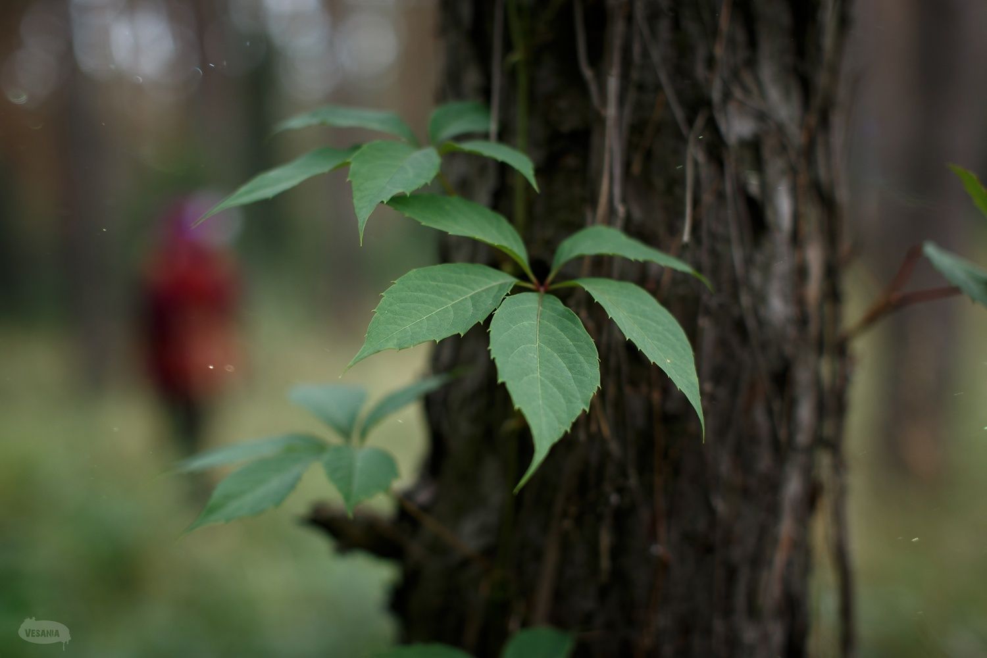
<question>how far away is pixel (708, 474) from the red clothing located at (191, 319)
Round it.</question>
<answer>Approximately 2.66 metres.</answer>
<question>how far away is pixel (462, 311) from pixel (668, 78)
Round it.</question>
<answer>Approximately 0.49 metres.</answer>
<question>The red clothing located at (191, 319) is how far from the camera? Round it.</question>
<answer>I'd say 3.02 metres.</answer>
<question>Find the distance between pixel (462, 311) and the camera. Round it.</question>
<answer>Pixel (462, 311) sits about 0.57 metres away.</answer>
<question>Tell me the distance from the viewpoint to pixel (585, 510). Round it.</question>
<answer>Its depth is about 0.93 metres.</answer>
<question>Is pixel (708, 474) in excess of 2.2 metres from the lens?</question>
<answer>No</answer>
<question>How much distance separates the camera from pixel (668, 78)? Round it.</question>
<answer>It's roughly 0.87 metres from the lens.</answer>
